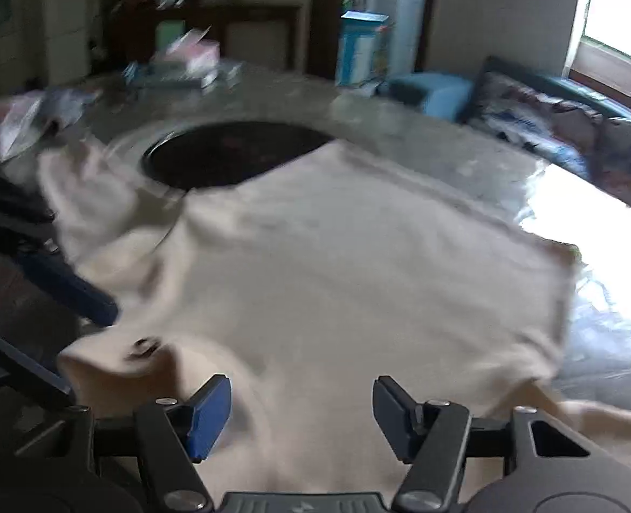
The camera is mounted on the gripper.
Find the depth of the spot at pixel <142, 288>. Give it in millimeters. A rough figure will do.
The camera's distance to the spot at pixel <142, 288> comes out to 222mm.

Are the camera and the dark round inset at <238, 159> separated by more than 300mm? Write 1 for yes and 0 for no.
1

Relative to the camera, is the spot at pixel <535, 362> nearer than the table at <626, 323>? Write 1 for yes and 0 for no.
1

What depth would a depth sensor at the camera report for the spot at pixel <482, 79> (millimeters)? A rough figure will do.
The z-distance from the camera to the spot at pixel <482, 79> is 1749mm.

